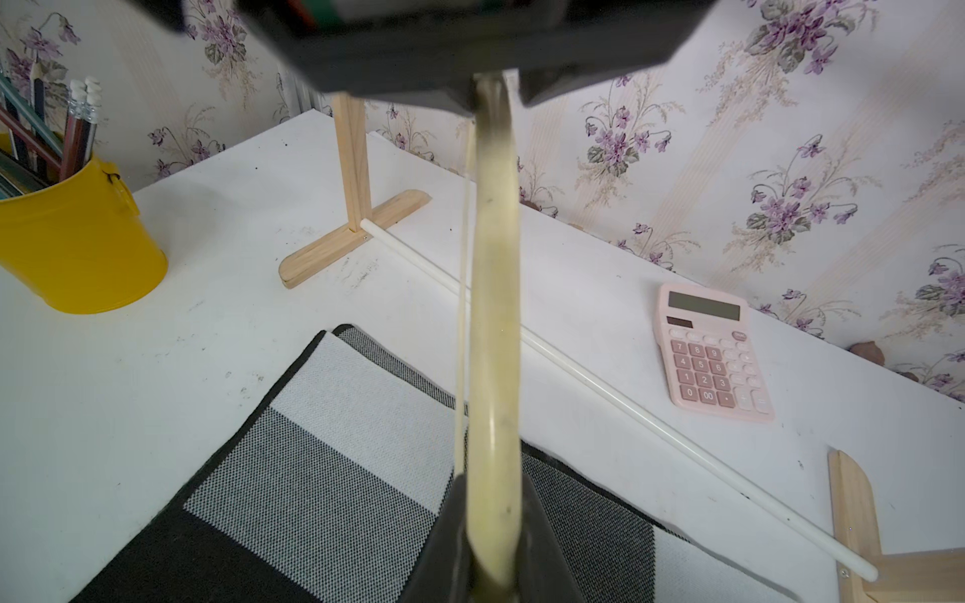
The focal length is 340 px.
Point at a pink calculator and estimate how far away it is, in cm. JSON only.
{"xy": [715, 380], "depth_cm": 37.8}
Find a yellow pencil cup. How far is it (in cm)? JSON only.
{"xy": [112, 252], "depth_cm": 29.6}
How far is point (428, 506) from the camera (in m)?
0.261
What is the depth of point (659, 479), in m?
0.315
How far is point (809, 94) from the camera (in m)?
0.374
